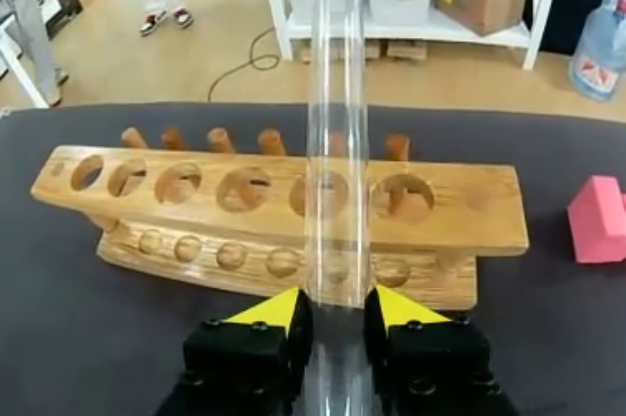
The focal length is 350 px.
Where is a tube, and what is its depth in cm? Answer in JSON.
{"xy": [338, 381], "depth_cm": 8.9}
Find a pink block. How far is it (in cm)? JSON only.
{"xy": [600, 228], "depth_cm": 16.1}
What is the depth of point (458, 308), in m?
0.17
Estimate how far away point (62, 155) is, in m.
0.15
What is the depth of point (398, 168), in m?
0.13
